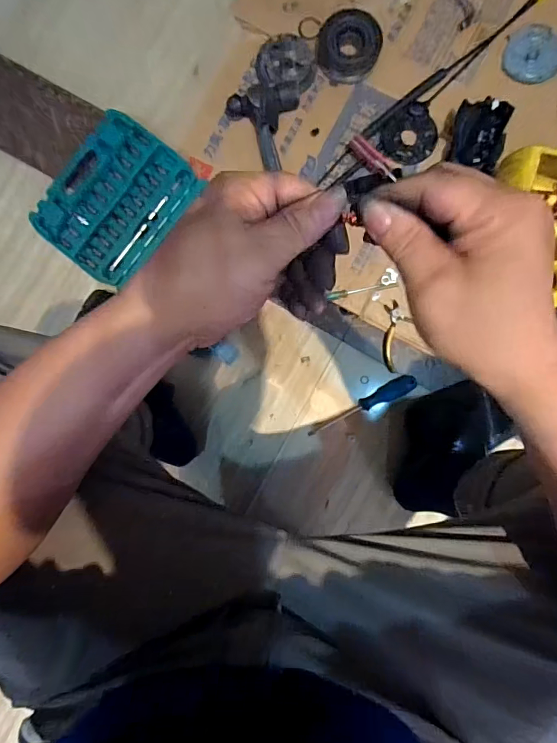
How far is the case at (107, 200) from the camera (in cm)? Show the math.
Edge pixels: (165, 143), (70, 260)
Physical size ~ 26.6 cm
Size in pixels = sqrt((165 - 70)**2 + (260 - 143)**2) = 151 px
Focal length ~ 430 px
Depth = focal length * physical size / size in pixels = 430 * 26.6 / 151 = 75.7 cm
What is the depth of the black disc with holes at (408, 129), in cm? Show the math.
Edge pixels: (378, 149), (429, 111)
Physical size ~ 10.7 cm
Size in pixels = sqrt((429 - 378)**2 + (149 - 111)**2) = 64 px
Depth = focal length * physical size / size in pixels = 430 * 10.7 / 64 = 71.9 cm
